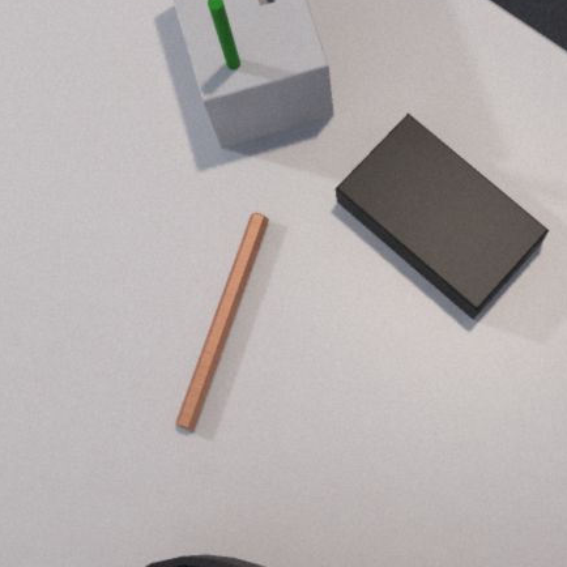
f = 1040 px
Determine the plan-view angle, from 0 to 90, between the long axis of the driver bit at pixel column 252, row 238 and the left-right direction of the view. 71 deg.
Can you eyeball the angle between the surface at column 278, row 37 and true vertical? 90 deg.
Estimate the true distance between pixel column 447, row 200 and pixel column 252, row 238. 7.1 centimetres.
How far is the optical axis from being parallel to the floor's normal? 15 deg.
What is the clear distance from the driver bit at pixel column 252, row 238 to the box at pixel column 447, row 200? 2.5 centimetres.
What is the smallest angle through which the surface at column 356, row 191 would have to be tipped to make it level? 1 deg.
